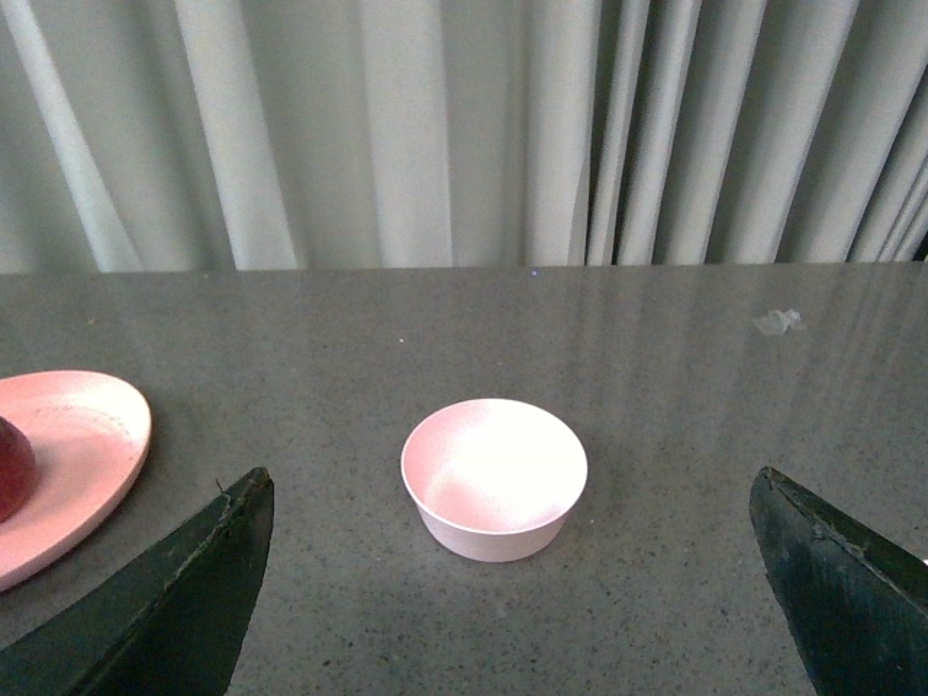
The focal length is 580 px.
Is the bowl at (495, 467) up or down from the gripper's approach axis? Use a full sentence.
In the gripper frame, the vertical direction toward the bowl at (495, 467) is down.
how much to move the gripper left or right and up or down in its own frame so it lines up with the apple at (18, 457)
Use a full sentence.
The in-plane displacement from the gripper axis to the apple at (18, 457) amounts to 31.9 centimeters left and 19.1 centimeters down.
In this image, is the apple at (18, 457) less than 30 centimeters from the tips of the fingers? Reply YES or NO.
NO
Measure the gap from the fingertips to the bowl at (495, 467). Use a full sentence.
The bowl at (495, 467) lies roughly 34.5 centimeters from the fingertips.
